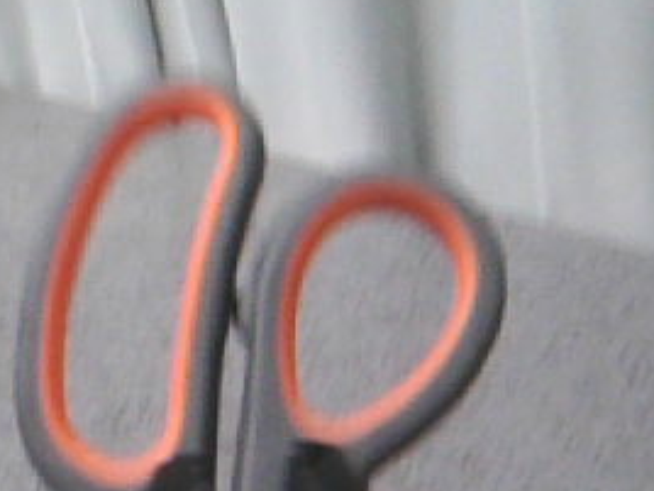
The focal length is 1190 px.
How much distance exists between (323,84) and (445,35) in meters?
0.066

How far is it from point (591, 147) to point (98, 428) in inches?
9.06

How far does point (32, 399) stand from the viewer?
186 millimetres

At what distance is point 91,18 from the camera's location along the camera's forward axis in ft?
2.279

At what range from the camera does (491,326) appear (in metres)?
0.196

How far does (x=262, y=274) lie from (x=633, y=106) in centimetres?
33.0

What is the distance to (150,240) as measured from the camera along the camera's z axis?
0.569 meters

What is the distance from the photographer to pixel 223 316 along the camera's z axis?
19.4 centimetres

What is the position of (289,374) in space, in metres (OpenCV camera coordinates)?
(-0.005, 0.017, 0.156)

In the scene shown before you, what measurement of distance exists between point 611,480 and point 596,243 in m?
0.160

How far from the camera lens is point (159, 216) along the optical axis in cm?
59.2

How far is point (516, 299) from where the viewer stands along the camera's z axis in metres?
0.473

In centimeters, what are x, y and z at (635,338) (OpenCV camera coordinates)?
(11.0, 3.3, 43.8)

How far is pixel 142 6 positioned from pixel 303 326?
0.285 m

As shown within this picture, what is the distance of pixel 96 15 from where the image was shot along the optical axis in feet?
2.268

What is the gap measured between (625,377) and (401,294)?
10.3 cm

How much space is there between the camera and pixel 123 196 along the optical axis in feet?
2.036

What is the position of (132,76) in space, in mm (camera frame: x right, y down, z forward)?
(-115, -100, 699)
